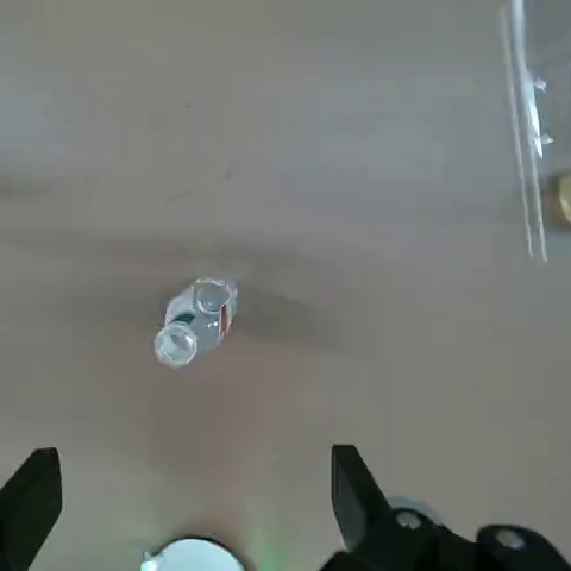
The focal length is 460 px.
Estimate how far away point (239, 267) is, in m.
0.615
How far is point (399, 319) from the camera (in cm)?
58.8
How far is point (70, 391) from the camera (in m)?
0.708
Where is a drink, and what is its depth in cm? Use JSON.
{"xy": [201, 314], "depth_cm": 50.7}
